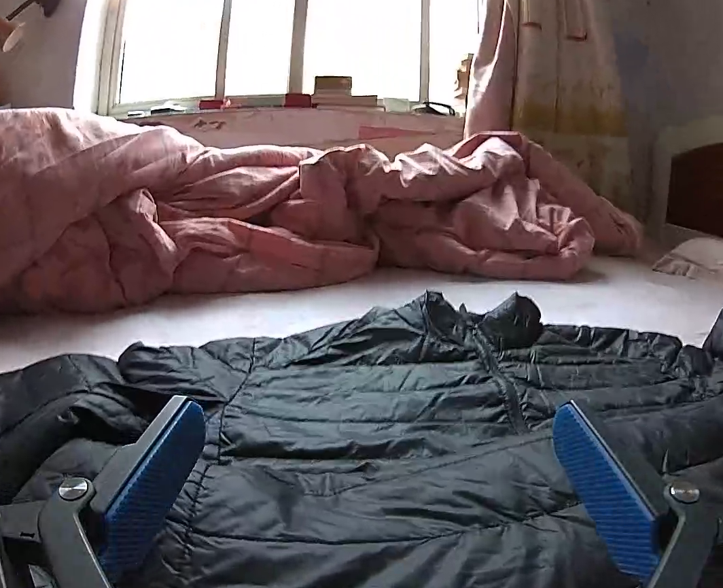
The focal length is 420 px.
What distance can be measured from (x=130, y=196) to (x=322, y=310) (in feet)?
0.956

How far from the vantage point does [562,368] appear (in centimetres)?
34.6

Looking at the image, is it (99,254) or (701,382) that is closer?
(701,382)

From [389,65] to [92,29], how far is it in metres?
1.120

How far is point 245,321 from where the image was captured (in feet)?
1.536

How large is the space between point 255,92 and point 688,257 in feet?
4.607

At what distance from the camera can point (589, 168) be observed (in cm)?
116.8

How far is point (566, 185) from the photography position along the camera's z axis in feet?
3.026

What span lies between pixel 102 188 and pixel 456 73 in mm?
1175

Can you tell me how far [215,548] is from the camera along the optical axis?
0.365 feet

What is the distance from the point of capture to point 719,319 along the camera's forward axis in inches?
14.21

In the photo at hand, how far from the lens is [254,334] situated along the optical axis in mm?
434

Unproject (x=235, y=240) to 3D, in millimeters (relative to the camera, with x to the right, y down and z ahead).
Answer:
(-176, -73, 564)

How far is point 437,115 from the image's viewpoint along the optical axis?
1225 millimetres

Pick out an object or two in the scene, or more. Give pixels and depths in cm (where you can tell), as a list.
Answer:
- large black puffer jacket (411, 458)
- pink bed sheet (257, 312): 49.5 cm
- crumpled pink duvet (208, 219): 55.2 cm

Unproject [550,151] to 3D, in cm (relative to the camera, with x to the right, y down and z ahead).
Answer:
(61.9, -46.2, 121.3)

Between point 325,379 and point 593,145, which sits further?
point 593,145

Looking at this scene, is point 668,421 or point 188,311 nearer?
point 668,421
